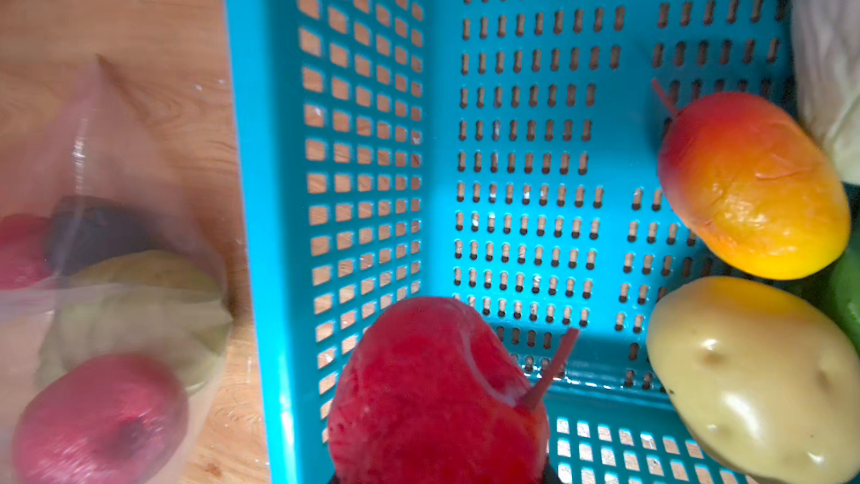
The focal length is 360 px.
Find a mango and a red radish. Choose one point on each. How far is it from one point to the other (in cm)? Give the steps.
Mango: at (749, 184), depth ~ 12.9 cm
Red radish: at (438, 435), depth ~ 7.1 cm
Difference across the image ~ 12.6 cm
Depth difference = 12.9 - 7.1 = 5.8 cm
Straight-line distance = sqrt(difference across the image**2 + depth difference**2) = sqrt(12.6**2 + 5.8**2) = 13.9 cm
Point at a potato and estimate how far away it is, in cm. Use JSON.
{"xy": [761, 385], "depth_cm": 13.8}
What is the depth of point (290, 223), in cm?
12.1
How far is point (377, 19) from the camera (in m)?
0.148
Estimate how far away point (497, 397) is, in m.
0.077
